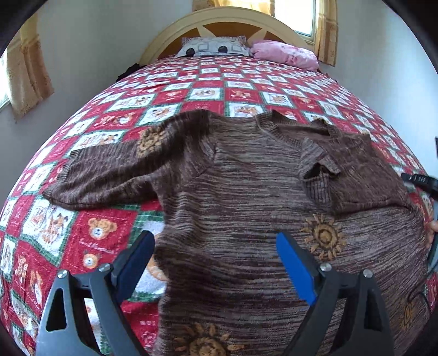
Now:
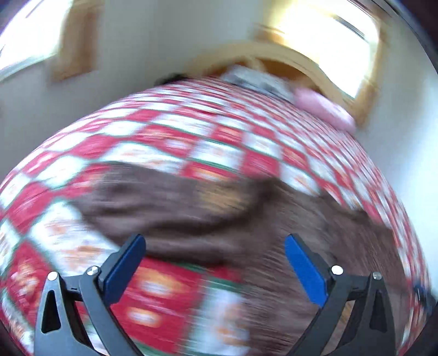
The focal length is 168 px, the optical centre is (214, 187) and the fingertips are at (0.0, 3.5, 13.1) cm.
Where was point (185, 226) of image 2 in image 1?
[118, 175]
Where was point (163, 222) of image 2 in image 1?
[102, 177]
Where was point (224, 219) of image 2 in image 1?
[149, 157]
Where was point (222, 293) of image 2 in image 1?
[149, 224]
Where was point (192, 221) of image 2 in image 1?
[123, 168]
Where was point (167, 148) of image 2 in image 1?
[116, 125]
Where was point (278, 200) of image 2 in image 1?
[209, 130]
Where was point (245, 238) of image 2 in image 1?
[171, 166]
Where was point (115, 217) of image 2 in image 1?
[72, 189]
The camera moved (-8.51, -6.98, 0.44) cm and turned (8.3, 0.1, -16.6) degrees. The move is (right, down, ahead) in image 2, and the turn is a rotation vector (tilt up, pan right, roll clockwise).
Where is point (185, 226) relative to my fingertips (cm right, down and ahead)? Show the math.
Match in image 1: (118, 175)
Lens distortion: too large to triangulate
Estimated depth ≈ 18.9 cm
Right of the camera ≈ -3.3 cm
Down from the camera ≈ 4.6 cm
Offset = (right, down, depth) - fingertips = (-3.3, 4.6, 18.9) - (0.0, 3.5, 13.1) = (-3.3, 1.1, 5.8) cm
If I closed now, would that point be between the fingertips? no
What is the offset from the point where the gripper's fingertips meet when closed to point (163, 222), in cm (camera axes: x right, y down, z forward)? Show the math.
Match in image 1: (102, 177)
Lens distortion: too large to triangulate
Estimated depth ≈ 18.6 cm
Right of the camera ≈ -5.9 cm
Down from the camera ≈ 4.2 cm
Offset = (right, down, depth) - fingertips = (-5.9, 4.2, 18.6) - (0.0, 3.5, 13.1) = (-5.9, 0.7, 5.5) cm
If I closed now, would that point be between the fingertips? no
